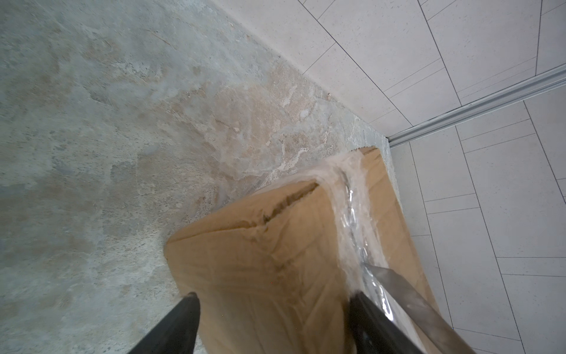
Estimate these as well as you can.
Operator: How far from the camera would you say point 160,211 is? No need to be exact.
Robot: 7 inches, roughly.
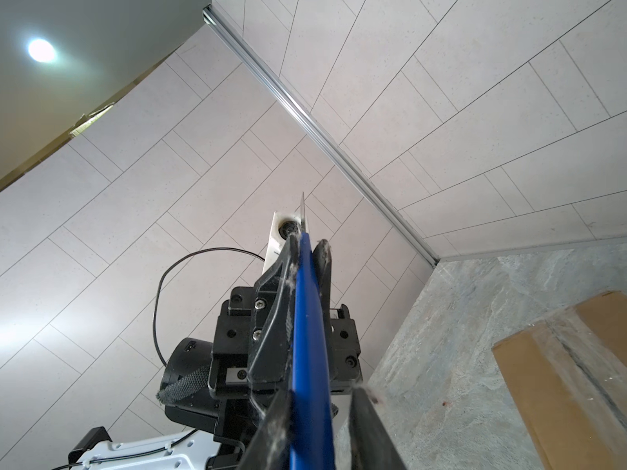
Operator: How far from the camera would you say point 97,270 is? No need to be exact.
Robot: 25 inches, roughly.
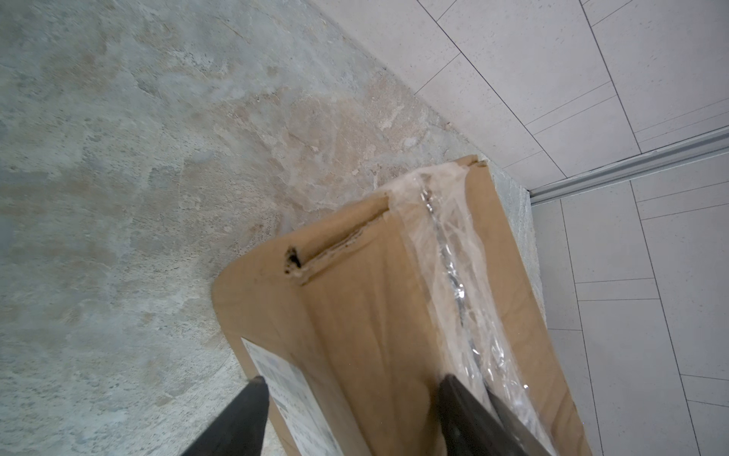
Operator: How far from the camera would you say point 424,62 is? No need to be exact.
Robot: 16 inches, roughly.
